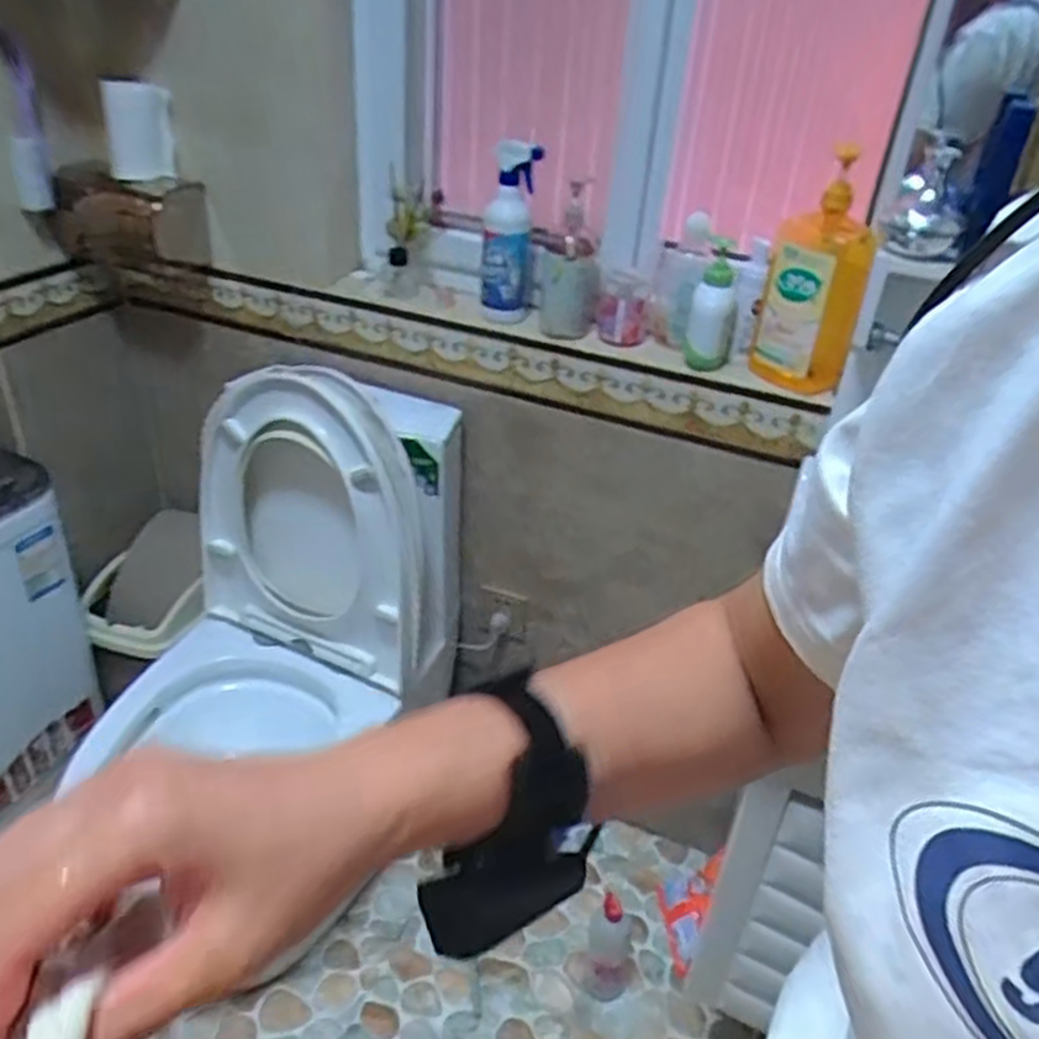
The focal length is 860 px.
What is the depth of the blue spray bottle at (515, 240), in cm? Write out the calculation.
Opposite edges: (518, 139), (498, 318)
Actual size ~ 24.8 cm
Size in pixels = sqrt((518 - 498)**2 + (318 - 139)**2) = 180 px
Depth = focal length * actual size / size in pixels = 860 * 24.8 / 180 = 118.5 cm
